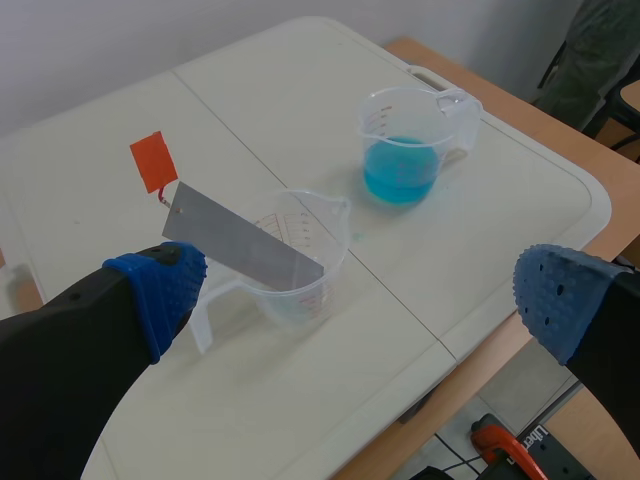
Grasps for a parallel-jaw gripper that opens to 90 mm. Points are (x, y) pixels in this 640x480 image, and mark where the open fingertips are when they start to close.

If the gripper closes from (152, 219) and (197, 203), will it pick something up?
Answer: No

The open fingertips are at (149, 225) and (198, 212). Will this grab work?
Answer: No

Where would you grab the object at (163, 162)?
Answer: [[133, 182], [184, 166]]

